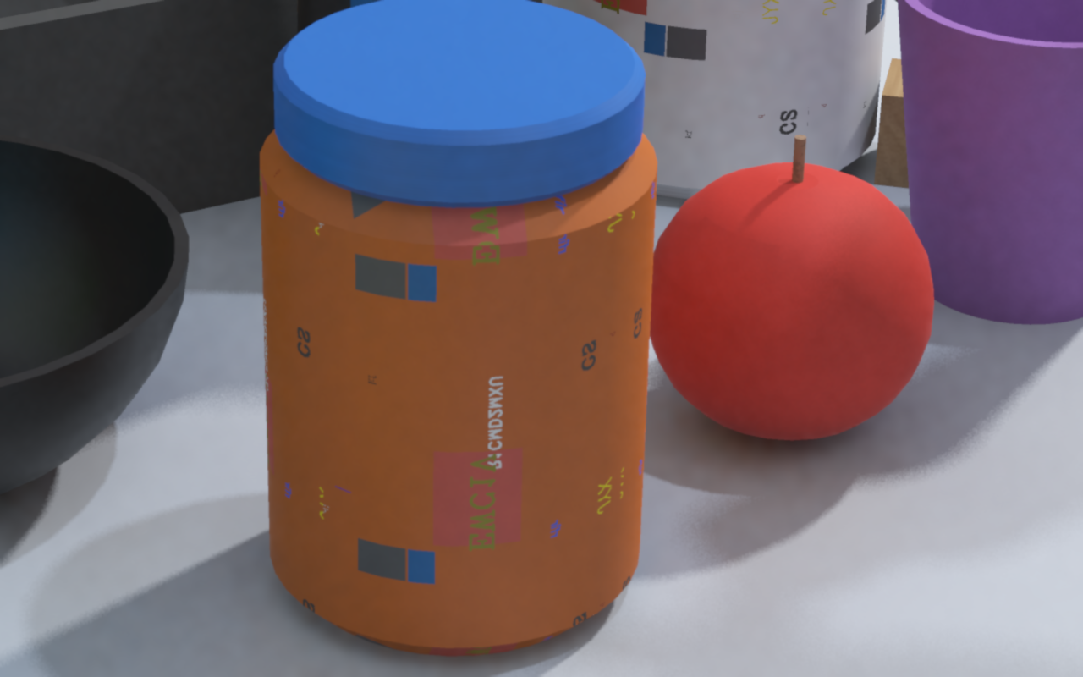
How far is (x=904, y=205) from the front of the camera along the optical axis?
29.06 inches

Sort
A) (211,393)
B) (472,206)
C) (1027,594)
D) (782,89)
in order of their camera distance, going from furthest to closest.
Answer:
1. (782,89)
2. (211,393)
3. (1027,594)
4. (472,206)

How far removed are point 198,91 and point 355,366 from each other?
20.7cm

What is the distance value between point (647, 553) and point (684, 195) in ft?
0.553

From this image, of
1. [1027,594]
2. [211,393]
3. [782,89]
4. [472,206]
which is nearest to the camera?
[472,206]

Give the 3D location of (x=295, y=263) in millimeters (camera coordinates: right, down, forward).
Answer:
(-45, -14, 523)

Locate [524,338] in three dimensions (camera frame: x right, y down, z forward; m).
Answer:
(-0.003, 0.000, 0.517)

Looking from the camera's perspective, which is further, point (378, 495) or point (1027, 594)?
point (1027, 594)

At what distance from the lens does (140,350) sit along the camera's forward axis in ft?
1.895

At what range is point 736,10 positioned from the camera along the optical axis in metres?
0.707

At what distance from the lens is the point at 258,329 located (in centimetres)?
67.0

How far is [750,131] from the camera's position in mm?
723

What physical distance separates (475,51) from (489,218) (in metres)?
0.041

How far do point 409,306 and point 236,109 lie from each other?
0.720 feet

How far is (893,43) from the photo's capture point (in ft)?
2.738

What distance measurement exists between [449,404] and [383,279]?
0.027 meters

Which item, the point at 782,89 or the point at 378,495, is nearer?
the point at 378,495

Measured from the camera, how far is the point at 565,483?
537mm

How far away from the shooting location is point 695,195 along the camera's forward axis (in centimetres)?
62.4

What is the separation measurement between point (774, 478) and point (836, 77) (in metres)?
0.149

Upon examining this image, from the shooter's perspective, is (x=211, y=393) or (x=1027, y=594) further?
(x=211, y=393)

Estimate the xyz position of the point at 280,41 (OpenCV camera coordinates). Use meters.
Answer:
(-0.065, -0.074, 0.718)

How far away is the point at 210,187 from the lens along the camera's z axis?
0.725m
